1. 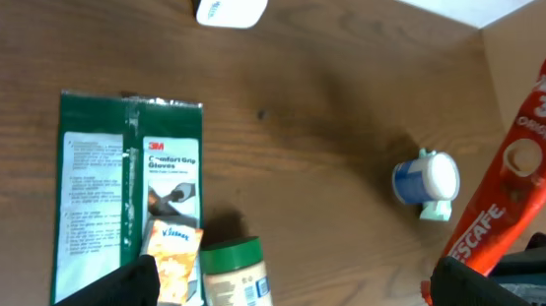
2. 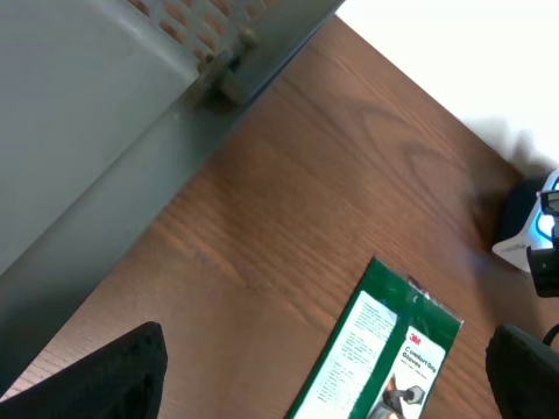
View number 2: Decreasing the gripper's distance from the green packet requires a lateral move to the right.
